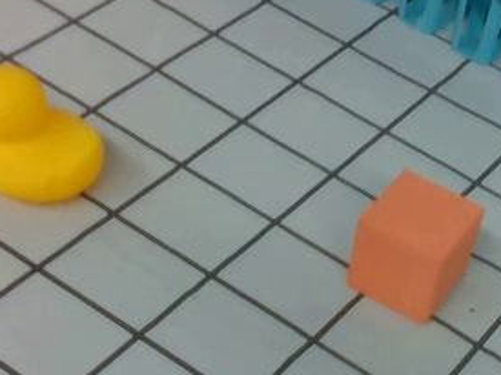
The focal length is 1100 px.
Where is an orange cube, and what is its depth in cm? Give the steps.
Position in the image: (414, 244)
Opposite edges: (383, 304), (442, 185)
Apparent span = √((442 - 383)² + (304 - 185)²) = 133 px
True span ≈ 5.1 cm
Depth = focal length × true span / apparent span = 1100 × 5.1 / 133 = 42.2 cm
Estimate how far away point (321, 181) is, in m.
0.47
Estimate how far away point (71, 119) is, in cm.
43.6
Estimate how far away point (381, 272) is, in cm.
41.4
